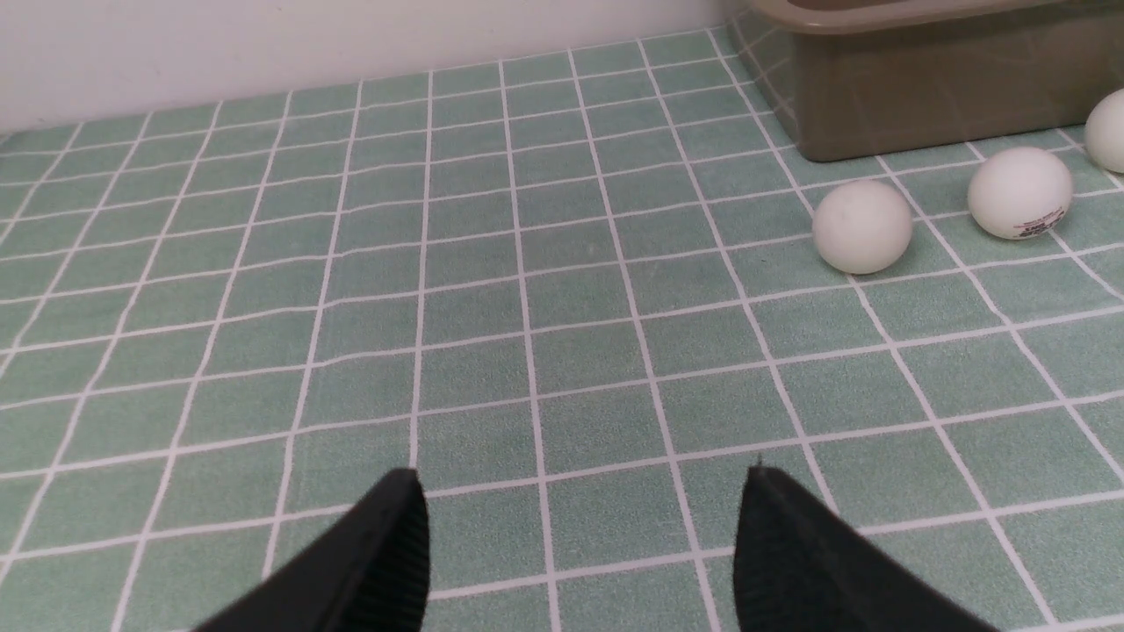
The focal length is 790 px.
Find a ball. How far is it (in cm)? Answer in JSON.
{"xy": [864, 218], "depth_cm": 33.1}
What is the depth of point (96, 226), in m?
0.440
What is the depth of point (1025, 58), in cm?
37.6
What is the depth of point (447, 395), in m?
0.324
